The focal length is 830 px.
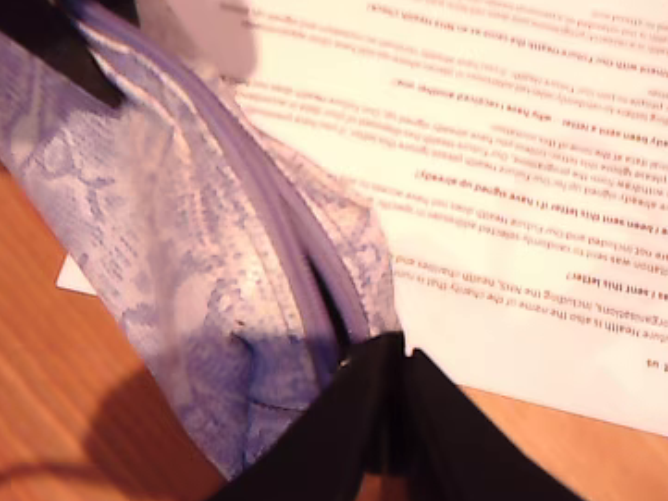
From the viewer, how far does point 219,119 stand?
0.533 feet

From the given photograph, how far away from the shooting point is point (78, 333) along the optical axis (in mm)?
255

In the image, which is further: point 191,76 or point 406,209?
point 406,209

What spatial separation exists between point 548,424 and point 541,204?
0.068 meters

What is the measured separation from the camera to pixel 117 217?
210 millimetres

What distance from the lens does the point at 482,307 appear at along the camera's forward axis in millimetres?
254

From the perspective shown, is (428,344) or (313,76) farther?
(313,76)

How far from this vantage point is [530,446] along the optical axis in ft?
0.794

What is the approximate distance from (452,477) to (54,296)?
19.4 centimetres

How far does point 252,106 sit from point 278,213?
0.126 metres

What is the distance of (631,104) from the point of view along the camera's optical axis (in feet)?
0.890

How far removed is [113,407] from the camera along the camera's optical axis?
0.815 feet

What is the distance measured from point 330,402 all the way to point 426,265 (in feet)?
0.492

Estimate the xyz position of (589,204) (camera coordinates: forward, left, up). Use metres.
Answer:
(0.262, -0.081, 0.015)

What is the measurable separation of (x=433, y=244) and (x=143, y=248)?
9.5 cm

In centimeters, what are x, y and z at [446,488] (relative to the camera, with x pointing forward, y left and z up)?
(9.1, -1.2, -2.5)

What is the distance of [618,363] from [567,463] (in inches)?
1.31

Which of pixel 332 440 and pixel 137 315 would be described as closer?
pixel 332 440

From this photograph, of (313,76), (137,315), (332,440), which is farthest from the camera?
(313,76)

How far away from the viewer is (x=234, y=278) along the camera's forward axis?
0.532ft

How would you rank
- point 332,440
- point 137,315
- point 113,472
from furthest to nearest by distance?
point 113,472, point 137,315, point 332,440

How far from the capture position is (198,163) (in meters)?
0.166

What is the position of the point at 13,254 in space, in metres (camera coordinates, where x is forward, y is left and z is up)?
(0.263, 0.097, -0.001)
